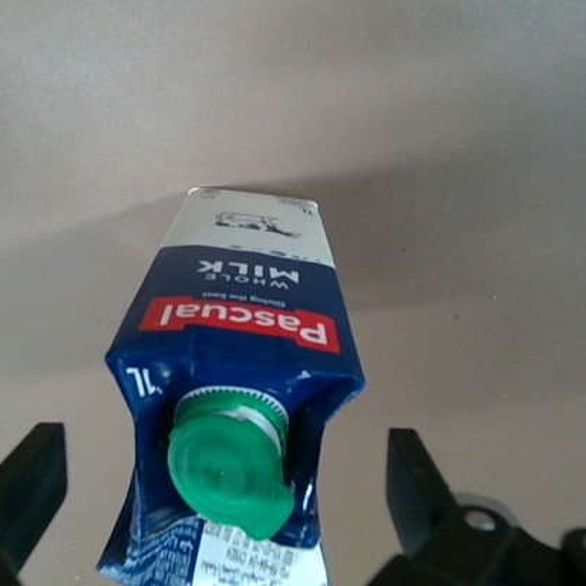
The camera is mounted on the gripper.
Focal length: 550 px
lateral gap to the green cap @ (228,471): 2 millimetres right
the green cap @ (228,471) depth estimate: 135 millimetres
